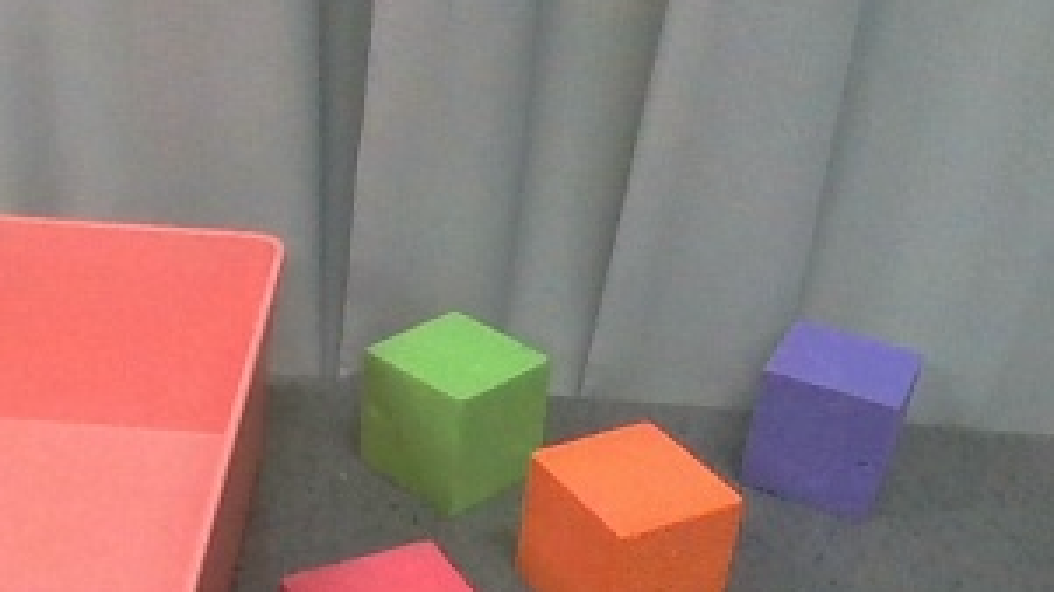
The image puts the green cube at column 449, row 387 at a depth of 0.61 metres.
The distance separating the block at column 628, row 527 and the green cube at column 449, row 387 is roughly 0.12 metres.
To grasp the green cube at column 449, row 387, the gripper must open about 0.08 metres.
